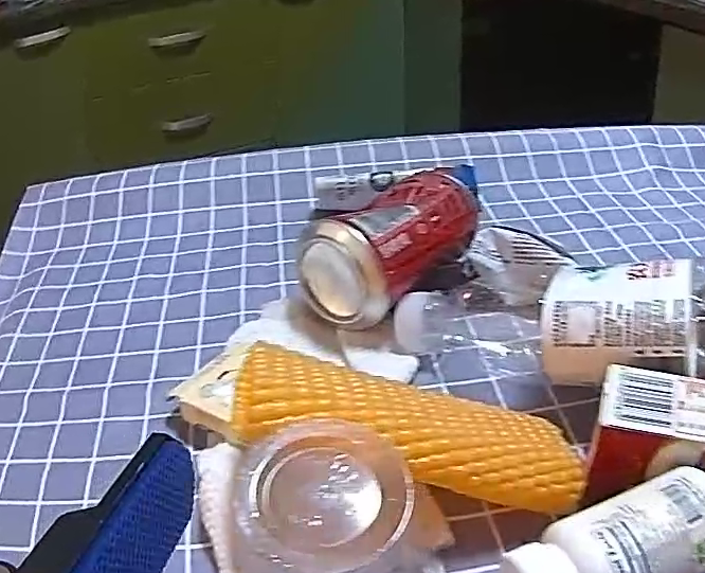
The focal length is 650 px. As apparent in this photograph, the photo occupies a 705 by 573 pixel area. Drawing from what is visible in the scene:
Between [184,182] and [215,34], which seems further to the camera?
[215,34]

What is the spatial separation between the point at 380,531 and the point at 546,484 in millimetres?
91

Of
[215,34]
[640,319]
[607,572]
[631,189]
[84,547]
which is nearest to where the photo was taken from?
[84,547]

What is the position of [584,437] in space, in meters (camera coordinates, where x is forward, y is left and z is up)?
(0.290, -0.109, -0.073)

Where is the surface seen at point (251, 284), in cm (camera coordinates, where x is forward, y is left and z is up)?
(41.9, 6.6, 0.1)

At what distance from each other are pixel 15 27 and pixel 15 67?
0.093 m

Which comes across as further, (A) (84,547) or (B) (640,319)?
(B) (640,319)

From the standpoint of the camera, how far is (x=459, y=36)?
1.459 meters

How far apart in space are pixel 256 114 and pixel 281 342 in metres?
1.354

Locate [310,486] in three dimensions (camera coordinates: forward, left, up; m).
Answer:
(0.180, 0.013, -0.057)

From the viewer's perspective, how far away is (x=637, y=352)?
258mm

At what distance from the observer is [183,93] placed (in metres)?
1.506

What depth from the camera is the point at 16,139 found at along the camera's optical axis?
137.7 cm

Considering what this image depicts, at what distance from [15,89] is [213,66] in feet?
1.610

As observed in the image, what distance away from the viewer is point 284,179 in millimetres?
511

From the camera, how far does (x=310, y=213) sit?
492 millimetres

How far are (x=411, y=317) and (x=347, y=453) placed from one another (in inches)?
6.14

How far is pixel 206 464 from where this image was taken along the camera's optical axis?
0.910 feet

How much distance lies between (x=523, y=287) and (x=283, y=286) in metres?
0.150

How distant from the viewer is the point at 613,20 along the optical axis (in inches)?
40.30

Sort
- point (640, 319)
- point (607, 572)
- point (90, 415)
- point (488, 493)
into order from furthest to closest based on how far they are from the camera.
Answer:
point (90, 415) → point (640, 319) → point (488, 493) → point (607, 572)

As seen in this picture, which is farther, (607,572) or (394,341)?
(394,341)

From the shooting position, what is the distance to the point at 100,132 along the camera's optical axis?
4.797 feet
